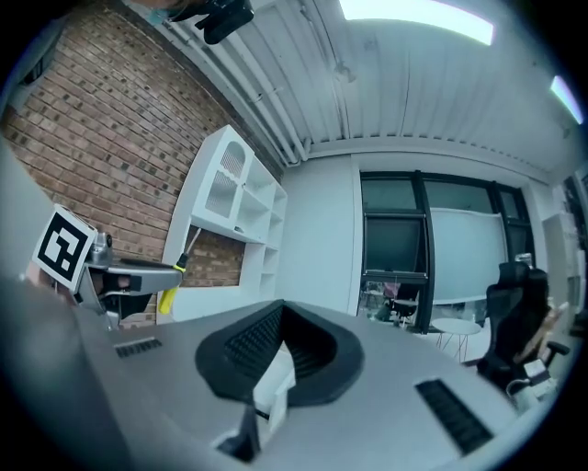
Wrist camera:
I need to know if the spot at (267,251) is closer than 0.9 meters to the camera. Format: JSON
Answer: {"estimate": false}
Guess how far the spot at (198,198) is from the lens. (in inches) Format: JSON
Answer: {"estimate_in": 23.4}
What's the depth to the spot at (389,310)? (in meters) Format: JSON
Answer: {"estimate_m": 1.312}
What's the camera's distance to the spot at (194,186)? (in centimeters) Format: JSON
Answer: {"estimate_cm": 62.8}
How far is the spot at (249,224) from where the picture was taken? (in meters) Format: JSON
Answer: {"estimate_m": 1.236}
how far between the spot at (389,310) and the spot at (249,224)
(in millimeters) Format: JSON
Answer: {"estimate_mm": 1812}
